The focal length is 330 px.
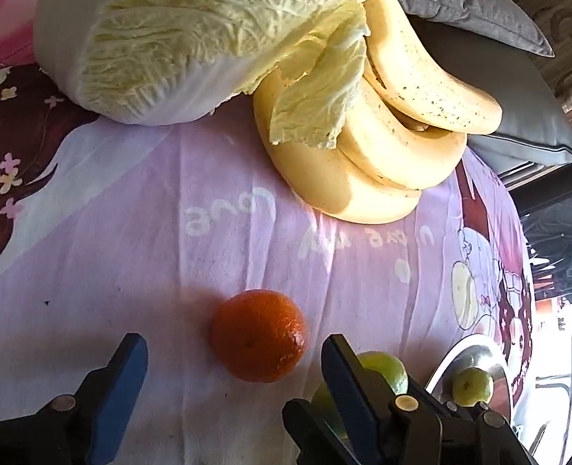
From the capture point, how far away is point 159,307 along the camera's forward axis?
126 mm

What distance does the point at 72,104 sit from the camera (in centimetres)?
13.0

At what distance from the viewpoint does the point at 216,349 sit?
124mm

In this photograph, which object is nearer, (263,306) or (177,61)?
(177,61)

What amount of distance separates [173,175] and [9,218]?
8.0 cm

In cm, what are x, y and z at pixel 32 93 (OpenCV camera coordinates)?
(-12.6, -7.7, 11.8)

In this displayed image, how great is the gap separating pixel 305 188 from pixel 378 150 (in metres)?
0.046

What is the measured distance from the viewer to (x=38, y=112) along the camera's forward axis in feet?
0.388

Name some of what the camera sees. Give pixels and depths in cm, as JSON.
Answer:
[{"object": "orange", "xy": [258, 334], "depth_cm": 11.8}, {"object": "pink printed cloth", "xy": [139, 253], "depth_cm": 12.8}]

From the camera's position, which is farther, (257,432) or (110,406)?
(257,432)

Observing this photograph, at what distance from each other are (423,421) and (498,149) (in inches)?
20.60

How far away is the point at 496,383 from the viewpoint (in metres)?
0.246

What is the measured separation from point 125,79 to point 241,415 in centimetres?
15.2

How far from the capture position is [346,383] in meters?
0.090

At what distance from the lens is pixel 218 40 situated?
84 mm

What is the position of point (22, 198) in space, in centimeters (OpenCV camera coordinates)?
(-11.2, -1.8, 10.5)

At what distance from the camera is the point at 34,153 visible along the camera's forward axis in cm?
11.3

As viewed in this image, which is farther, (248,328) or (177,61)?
(248,328)
